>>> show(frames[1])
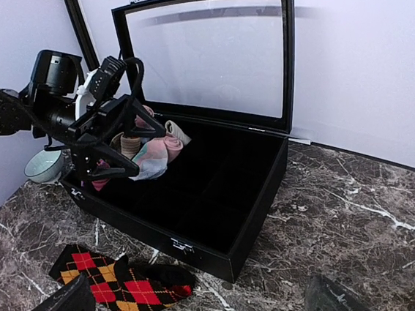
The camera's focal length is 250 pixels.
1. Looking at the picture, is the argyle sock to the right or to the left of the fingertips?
left
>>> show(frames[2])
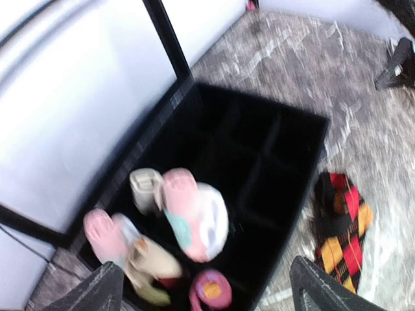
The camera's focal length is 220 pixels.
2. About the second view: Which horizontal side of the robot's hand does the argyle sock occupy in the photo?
right
